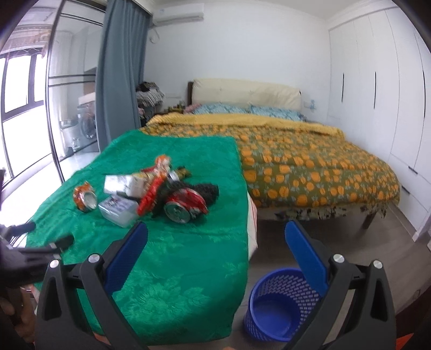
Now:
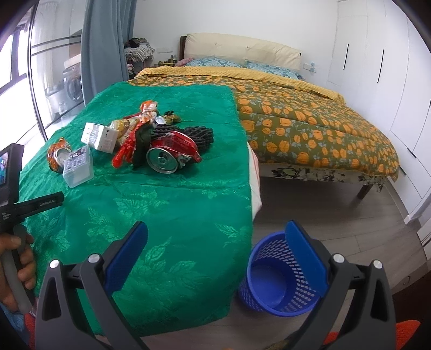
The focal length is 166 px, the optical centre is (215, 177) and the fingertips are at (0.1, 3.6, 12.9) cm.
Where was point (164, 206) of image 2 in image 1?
[179, 248]
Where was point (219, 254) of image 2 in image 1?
[221, 282]
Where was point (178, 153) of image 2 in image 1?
[190, 207]
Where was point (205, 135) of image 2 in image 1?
[212, 191]
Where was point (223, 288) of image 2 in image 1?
[225, 309]
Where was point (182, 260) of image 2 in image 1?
[193, 287]
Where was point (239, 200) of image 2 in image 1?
[238, 243]
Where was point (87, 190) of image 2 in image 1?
[114, 230]
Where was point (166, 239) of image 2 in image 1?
[181, 272]
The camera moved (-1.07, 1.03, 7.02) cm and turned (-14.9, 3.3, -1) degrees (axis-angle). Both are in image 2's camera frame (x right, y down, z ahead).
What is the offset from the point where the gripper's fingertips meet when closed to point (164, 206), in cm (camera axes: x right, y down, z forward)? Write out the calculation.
Same point in image 1: (179, 248)
Lens distortion: small
Corrected for the turn = (179, 248) rotated by (14.9, -3.3, 1) degrees = (171, 201)
Shift in x = 171 − 164 = 7 px, too small to triangulate
Estimated depth ≈ 21.2 cm
Right of the camera ≈ -6.8 cm
Down from the camera ≈ 3.8 cm
From the fingertips = (right, down, depth) − fingertips = (-6.8, 3.8, 21.2) − (0.1, 3.6, 12.9) = (-6.9, 0.2, 8.3) cm
Would closing now pinch that exact spot? no
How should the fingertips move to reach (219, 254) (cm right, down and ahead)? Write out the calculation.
Same point in image 1: (221, 282)
Lens distortion: too large to triangulate
Estimated depth ≈ 17.2 cm
Right of the camera ≈ 0.4 cm
Down from the camera ≈ 8.6 cm
From the fingertips = (right, down, depth) − fingertips = (0.4, 8.6, 17.2) − (0.1, 3.6, 12.9) = (0.3, 5.0, 4.3) cm
Would closing now pinch that exact spot? no
